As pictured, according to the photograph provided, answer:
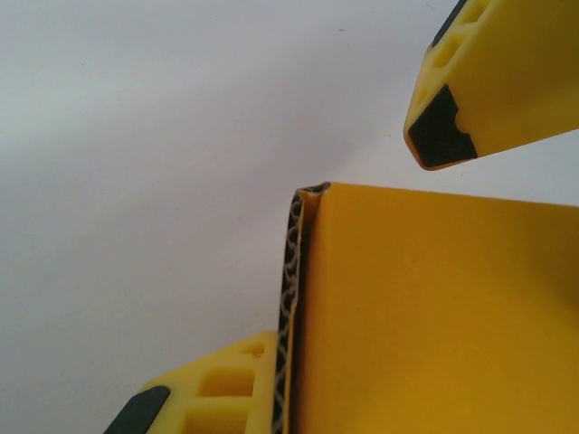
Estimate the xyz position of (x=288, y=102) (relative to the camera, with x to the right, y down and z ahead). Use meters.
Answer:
(0.001, -0.073, 0.226)

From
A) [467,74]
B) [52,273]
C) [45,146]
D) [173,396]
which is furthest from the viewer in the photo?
[45,146]

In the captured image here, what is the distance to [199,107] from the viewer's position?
0.202m

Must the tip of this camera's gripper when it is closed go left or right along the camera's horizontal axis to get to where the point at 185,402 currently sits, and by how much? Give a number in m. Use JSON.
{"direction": "left", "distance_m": 0.019}

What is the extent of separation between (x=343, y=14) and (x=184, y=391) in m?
0.348

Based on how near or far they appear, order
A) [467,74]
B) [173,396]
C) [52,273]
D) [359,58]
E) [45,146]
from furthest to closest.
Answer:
1. [359,58]
2. [45,146]
3. [52,273]
4. [467,74]
5. [173,396]

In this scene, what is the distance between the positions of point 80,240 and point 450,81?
13.9cm

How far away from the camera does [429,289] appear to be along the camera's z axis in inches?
2.43

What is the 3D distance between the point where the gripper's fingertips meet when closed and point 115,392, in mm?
64

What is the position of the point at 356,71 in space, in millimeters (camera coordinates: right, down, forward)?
(54, -111, 271)

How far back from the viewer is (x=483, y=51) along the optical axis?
77mm

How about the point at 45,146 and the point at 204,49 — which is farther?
the point at 204,49

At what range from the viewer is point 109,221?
14.7 cm

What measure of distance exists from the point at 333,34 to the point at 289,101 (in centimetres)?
11.1

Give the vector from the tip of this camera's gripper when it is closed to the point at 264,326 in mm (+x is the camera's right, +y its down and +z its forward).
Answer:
(-10, 8, 45)

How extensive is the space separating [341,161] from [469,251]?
14.6 cm

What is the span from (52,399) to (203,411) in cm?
8.0

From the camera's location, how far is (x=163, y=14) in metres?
0.249

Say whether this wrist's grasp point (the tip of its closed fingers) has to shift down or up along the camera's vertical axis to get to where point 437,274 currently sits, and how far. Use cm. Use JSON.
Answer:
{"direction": "up", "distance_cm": 2.4}

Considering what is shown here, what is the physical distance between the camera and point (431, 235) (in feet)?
0.218

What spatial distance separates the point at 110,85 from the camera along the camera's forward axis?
0.193 m

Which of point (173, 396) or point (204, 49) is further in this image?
point (204, 49)

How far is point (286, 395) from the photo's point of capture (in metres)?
0.065

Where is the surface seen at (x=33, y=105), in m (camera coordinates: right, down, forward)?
(-0.124, -0.055, 0.172)

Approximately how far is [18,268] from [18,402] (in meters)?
0.046

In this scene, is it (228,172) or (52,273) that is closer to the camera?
(52,273)

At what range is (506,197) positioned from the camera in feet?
0.751
